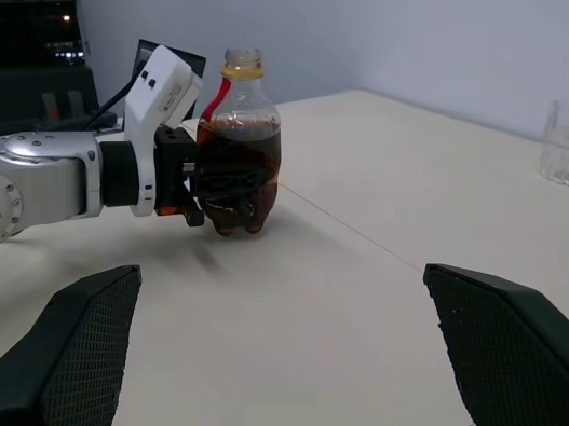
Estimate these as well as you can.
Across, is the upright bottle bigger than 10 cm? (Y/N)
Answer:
N
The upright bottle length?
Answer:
14.3 cm
